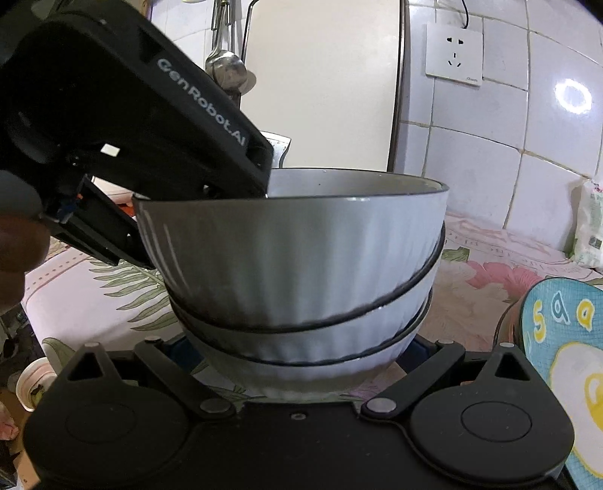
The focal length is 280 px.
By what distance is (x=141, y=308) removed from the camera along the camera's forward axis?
203 millimetres

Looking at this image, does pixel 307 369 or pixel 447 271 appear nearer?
pixel 307 369

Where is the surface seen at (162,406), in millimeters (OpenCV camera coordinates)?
(-30, 33, 52)

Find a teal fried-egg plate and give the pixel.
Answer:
(565, 357)

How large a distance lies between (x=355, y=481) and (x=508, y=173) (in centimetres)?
45.3

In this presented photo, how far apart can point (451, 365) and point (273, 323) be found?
5.5 centimetres

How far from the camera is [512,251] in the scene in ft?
1.03

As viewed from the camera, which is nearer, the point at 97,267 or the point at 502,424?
the point at 502,424

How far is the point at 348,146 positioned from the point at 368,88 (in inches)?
3.74

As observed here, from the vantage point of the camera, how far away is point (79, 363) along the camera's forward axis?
6.3cm

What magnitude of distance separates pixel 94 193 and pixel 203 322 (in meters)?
0.10

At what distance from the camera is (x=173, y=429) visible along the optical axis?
0.05 meters

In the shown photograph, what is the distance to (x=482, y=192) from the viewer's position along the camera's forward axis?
35.5 cm

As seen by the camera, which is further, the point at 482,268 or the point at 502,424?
the point at 482,268

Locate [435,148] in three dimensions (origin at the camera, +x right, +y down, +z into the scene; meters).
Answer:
(0.210, -0.171, 0.364)

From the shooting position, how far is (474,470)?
3.2 cm

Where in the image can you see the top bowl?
[294,256]

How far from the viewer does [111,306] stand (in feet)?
0.66

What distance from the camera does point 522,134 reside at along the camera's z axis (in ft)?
0.93
